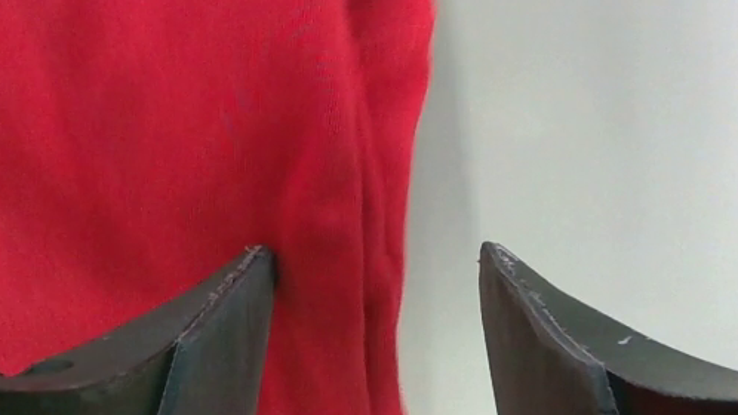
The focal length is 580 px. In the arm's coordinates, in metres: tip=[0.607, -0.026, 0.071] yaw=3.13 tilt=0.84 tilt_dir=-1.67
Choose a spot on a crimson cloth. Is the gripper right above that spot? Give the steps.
Crimson cloth: pixel (153, 76)
Going straight down, the gripper lands at: (373, 258)
Gap right in the image ≈ -0.056 m
Gap up in the image ≈ 0.047 m
Image right, in the arm's axes = (cos(yaw), sin(yaw)) = (cos(3.13), sin(3.13)) = (-1.000, 0.012)
Image up, in the arm's axes = (-sin(yaw), cos(yaw)) = (-0.012, -1.000)
Move = gap right × image right + gap up × image up = -0.056 × (-1.000, 0.012) + 0.047 × (-0.012, -1.000) = (0.055, -0.048) m
Target = tip + move = (0.607, -0.026) + (0.055, -0.048) = (0.662, -0.074) m
Length of the move = √(0.055² + (-0.048)²) = 0.073 m
Lined up (within 0.02 m)? 0.073 ≥ 0.02, so no
